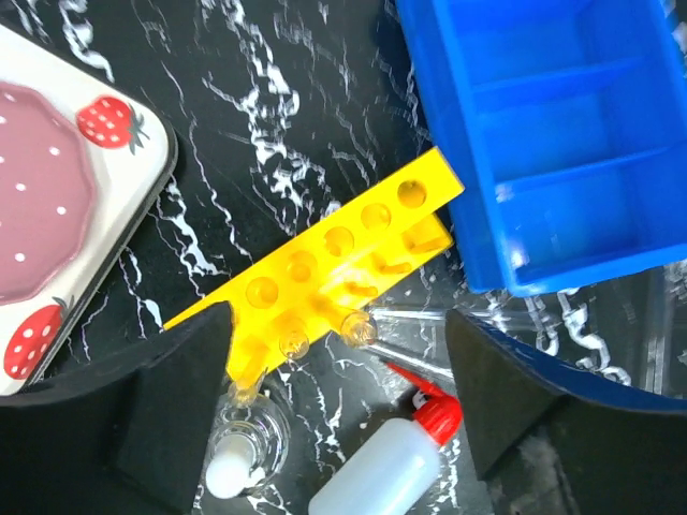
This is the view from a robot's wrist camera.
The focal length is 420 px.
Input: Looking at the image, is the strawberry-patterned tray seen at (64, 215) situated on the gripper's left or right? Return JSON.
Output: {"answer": "left"}
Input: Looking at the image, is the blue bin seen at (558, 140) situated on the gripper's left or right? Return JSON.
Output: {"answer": "right"}
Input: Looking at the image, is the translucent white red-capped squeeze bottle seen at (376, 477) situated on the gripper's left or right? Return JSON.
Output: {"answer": "right"}
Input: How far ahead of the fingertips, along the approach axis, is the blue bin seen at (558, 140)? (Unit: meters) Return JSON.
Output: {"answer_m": 0.279}
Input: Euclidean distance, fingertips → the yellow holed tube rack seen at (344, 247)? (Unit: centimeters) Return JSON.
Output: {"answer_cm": 15.0}
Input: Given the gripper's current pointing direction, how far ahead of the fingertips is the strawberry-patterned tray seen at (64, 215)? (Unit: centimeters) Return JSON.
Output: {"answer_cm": 17.2}
